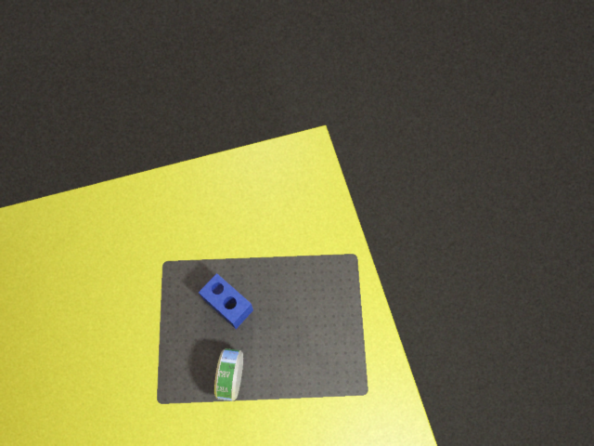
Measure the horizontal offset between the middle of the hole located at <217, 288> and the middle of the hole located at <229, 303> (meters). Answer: about 0.04 m
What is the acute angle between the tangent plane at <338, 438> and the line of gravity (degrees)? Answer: about 90°
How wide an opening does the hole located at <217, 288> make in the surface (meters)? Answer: about 0.02 m
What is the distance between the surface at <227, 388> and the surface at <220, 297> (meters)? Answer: about 0.16 m
